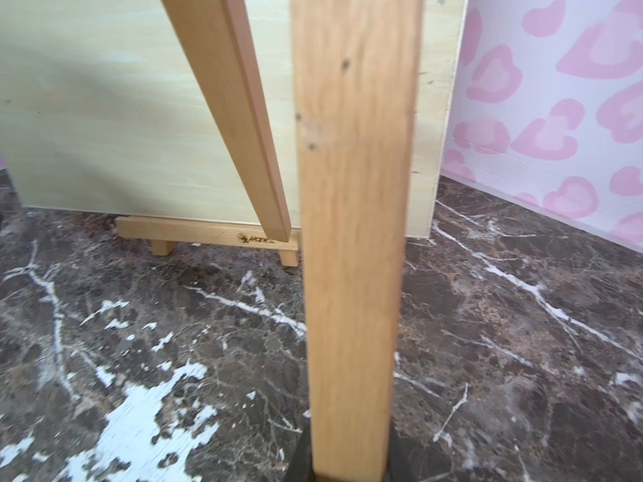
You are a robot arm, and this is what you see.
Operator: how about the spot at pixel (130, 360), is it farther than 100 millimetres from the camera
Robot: yes
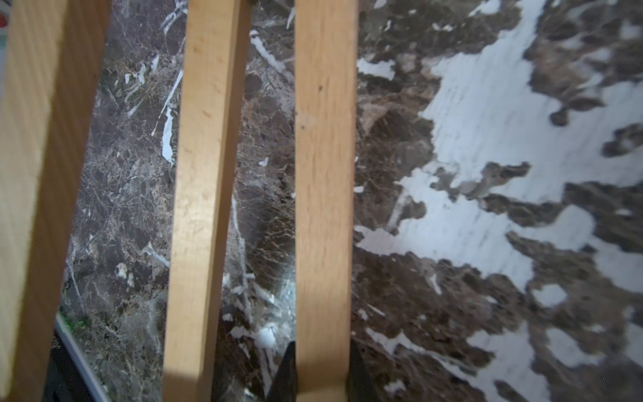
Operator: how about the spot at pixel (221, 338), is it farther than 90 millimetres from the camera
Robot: yes
